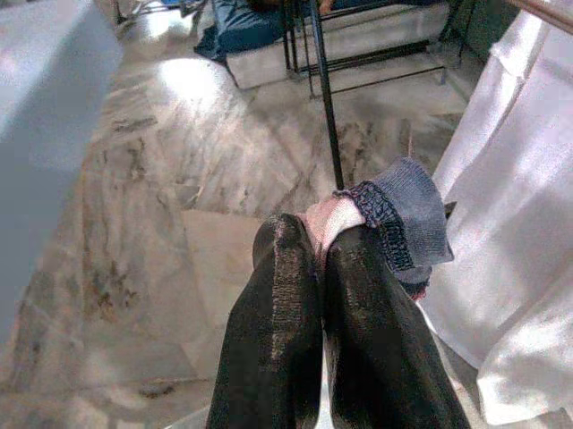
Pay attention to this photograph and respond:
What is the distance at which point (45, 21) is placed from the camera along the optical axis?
9.48 inches

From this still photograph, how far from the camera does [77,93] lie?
23.2cm

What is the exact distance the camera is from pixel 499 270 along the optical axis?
53.0 centimetres

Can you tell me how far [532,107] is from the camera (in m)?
0.398

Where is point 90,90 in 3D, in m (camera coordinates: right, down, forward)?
(-0.135, -0.083, 0.247)

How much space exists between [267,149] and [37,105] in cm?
94.5

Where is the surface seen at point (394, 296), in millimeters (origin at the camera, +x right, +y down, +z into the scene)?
(19, 15, 65)

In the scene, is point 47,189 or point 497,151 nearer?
point 47,189

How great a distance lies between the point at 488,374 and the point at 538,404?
0.272 ft

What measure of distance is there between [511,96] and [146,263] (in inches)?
33.80

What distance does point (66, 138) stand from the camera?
0.213 metres

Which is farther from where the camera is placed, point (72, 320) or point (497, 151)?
point (72, 320)

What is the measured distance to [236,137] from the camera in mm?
1184

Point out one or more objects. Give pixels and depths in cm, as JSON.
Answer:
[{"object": "blue knit cuff", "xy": [397, 214], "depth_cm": 8.4}]

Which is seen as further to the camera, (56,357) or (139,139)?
(139,139)

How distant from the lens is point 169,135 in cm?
123.4

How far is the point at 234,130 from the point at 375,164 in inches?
19.11

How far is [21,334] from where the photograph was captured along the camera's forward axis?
0.869m
